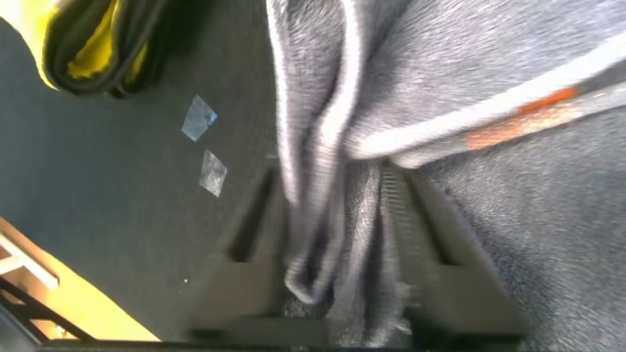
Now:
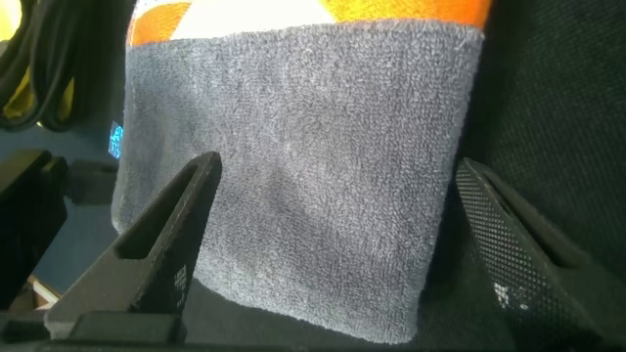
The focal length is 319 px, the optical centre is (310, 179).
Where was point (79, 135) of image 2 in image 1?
[141, 104]
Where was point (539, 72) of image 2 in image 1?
out of view
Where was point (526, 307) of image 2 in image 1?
on the gripper
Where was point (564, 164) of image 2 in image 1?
out of view
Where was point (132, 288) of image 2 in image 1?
on the gripper
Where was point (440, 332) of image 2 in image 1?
out of view
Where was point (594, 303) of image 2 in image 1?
on the gripper
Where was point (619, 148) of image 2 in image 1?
out of view
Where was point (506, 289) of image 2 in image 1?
on the gripper
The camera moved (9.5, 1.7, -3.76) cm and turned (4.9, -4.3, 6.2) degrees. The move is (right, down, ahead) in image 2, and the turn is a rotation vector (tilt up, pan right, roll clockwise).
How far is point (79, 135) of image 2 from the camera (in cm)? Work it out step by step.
Same point in image 1: (141, 104)
Lens distortion: small
With the camera's turn undone = (141, 104) rotated by (-4.9, 4.3, -6.2) degrees = (167, 151)
Disparity in x = 167 − 79 = 88 px
Pixels from centre = 167 − 310 = -143 px
Depth = (focal length × move right − pixels from centre × move ahead) ÷ disparity = (319 × 9.5 − (-143) × (-3.76)) ÷ 88 = (3030.5 − 537.68) ÷ 88 = 2492.82 ÷ 88 = 28.3 cm
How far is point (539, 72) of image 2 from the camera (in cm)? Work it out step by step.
Same point in image 1: out of view, so can't triangulate
Depth by eye ≈ 12.3 cm
